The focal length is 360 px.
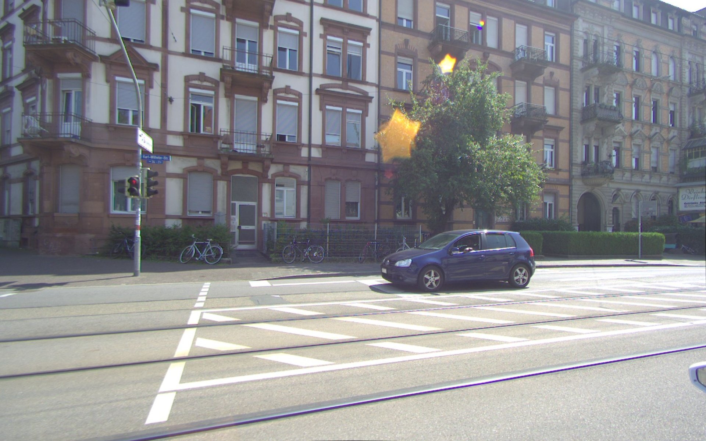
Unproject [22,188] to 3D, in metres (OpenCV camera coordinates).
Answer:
(-17.46, -1.73, 18.96)

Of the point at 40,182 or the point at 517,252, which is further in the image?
the point at 40,182

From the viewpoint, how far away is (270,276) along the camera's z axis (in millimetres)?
11047

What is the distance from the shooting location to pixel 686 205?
24301 mm

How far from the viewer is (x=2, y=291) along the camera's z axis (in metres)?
8.41

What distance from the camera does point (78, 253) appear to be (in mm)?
15264

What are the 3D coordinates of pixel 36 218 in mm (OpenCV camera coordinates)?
(-15782, -221, 17905)

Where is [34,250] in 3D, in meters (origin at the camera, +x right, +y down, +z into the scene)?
(-14.32, 1.17, 16.15)

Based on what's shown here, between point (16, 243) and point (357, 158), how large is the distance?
18.2m

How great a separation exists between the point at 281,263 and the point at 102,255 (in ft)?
25.2

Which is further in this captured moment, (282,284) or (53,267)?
(53,267)

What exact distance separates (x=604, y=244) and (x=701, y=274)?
263 inches

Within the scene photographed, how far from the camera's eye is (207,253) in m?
13.6

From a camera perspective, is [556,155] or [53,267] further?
[556,155]

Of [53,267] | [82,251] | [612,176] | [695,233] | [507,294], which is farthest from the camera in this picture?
[612,176]

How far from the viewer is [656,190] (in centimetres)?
2929

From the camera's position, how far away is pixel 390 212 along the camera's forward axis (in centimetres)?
2072

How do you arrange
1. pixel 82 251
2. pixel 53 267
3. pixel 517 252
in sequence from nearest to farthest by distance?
pixel 517 252, pixel 53 267, pixel 82 251

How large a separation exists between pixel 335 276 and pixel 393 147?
661cm

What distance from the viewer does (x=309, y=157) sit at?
61.8 feet

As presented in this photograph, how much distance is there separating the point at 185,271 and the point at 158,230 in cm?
423

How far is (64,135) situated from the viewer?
15.8 metres

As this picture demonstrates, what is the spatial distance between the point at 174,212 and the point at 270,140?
217 inches
